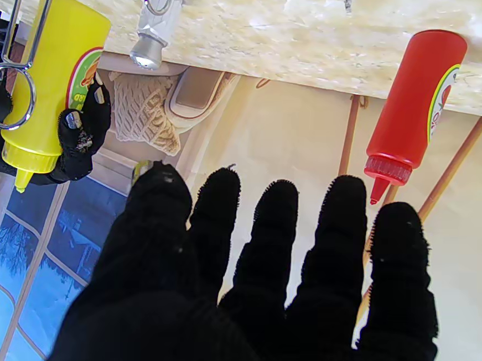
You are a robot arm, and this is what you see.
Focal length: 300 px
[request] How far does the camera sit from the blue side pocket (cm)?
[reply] Blue side pocket not visible
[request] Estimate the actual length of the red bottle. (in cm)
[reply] 15.8 cm
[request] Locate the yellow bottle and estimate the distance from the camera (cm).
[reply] column 51, row 82, 21.8 cm
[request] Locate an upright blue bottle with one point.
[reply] Not in the image
